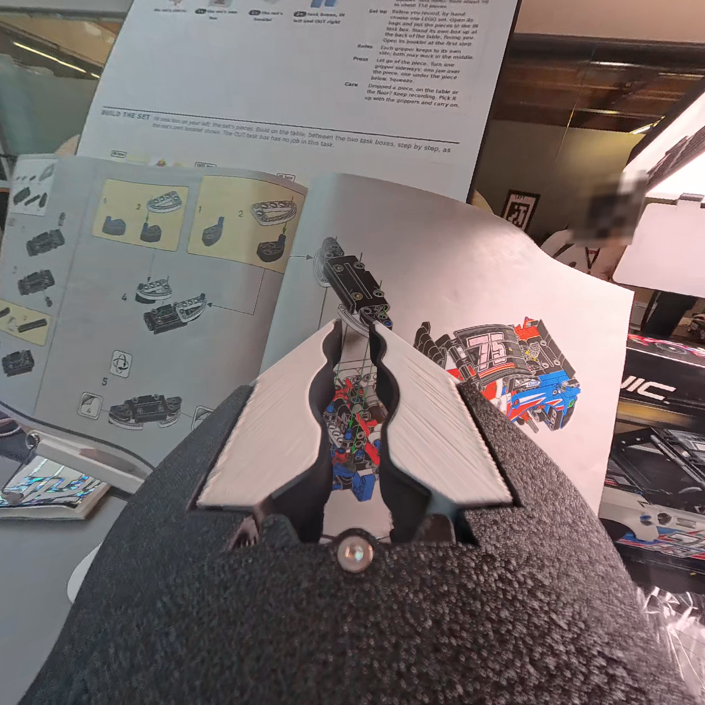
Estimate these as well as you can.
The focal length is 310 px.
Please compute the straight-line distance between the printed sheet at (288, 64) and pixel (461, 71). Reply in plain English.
That's roughly 112 mm.
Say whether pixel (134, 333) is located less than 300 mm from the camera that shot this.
yes
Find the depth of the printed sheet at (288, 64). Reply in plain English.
Roughly 207 mm.
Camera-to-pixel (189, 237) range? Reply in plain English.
194 mm or so.
